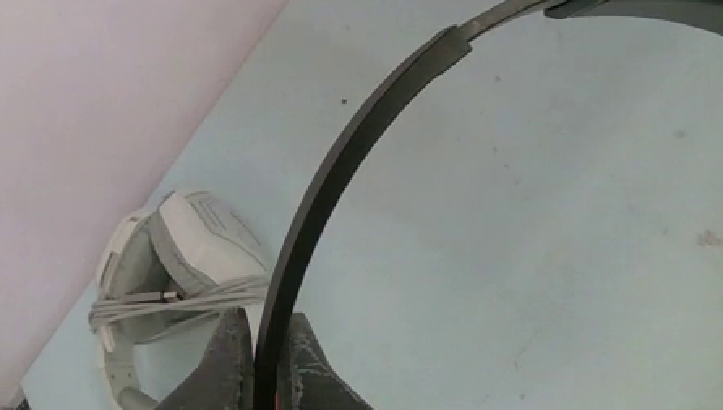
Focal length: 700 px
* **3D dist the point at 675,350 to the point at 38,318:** 58.8 cm
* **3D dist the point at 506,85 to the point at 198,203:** 25.3 cm
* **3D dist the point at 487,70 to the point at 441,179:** 9.1 cm
